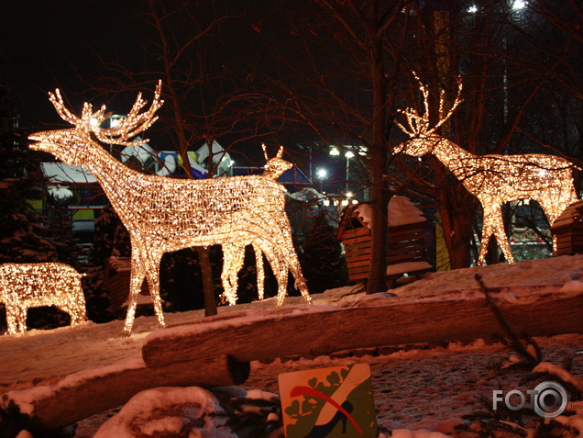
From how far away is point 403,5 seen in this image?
291 inches

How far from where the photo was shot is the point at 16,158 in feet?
49.9

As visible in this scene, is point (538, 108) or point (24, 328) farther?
point (538, 108)

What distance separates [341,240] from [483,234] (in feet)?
8.19

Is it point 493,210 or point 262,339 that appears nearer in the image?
point 262,339

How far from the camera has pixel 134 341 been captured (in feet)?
24.7

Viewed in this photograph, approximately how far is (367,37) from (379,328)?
6.26 metres

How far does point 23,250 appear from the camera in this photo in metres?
14.0

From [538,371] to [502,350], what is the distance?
226 cm

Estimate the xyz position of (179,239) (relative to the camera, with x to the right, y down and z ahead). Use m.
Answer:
(-1.55, 0.28, 7.68)

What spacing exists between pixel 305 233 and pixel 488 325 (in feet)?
51.3

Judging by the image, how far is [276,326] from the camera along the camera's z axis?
145 inches

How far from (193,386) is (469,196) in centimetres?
896

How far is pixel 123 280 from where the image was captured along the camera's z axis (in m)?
12.4

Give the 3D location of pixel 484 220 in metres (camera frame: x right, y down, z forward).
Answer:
(3.15, 0.03, 9.05)

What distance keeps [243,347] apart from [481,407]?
170 centimetres

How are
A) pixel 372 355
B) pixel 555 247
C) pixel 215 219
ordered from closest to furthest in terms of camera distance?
pixel 372 355, pixel 215 219, pixel 555 247

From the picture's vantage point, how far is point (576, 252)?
8803mm

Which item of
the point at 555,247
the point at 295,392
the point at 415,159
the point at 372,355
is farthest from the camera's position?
the point at 415,159

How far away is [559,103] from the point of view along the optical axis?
14.5 meters

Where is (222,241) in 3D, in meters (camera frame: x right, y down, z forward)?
(-1.01, 0.34, 8.15)

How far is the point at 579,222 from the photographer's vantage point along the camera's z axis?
8717 millimetres

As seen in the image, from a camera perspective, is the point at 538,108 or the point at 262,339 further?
the point at 538,108
